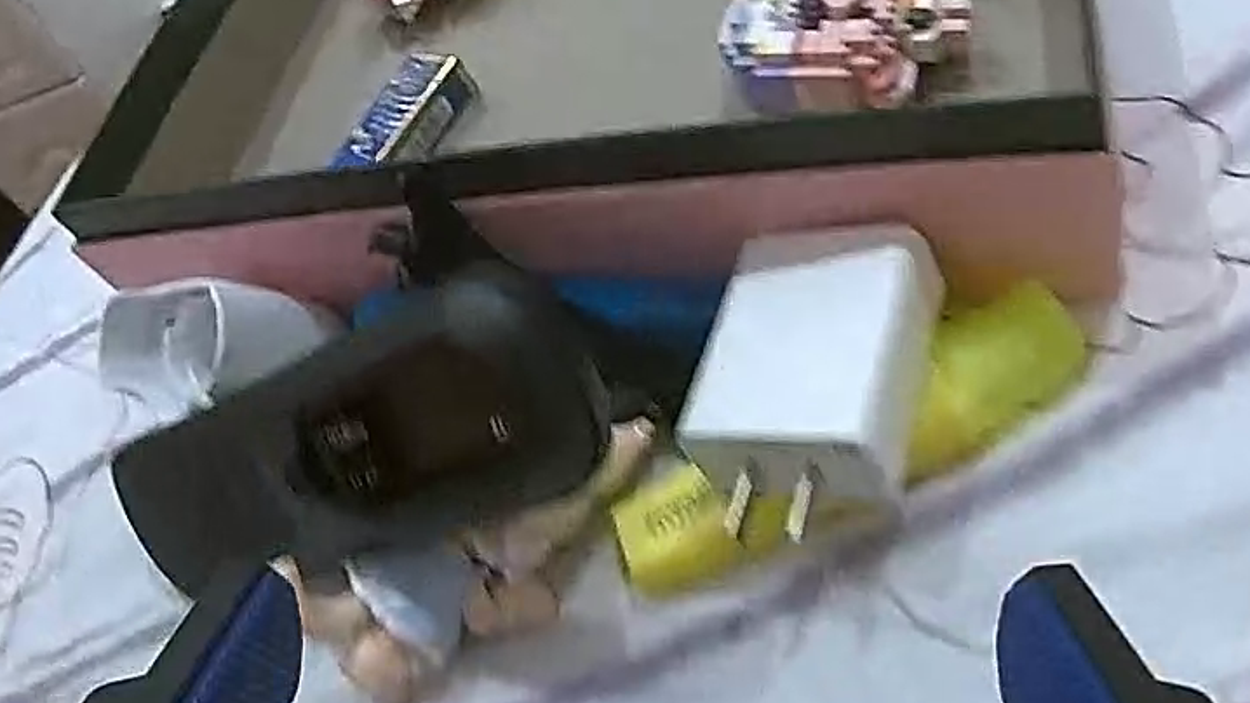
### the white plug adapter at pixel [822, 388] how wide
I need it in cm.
4.2 cm.

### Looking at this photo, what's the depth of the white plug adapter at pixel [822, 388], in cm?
18.8 cm.

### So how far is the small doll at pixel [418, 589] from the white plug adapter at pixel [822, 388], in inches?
3.6 in.

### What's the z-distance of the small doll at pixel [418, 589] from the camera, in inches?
8.3 in.

